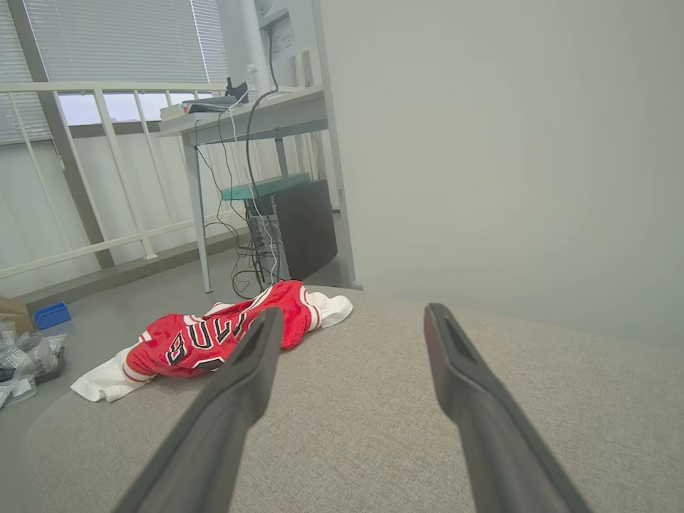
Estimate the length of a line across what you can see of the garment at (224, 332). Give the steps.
Actual span ≈ 36.3 cm
Edges: (85, 374), (344, 297)
Span in pixels = sqrt((344 - 85)^2 + (374 - 297)^2) = 270 px
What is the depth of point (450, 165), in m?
0.706
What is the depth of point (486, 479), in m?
0.063
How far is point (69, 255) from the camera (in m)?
1.889
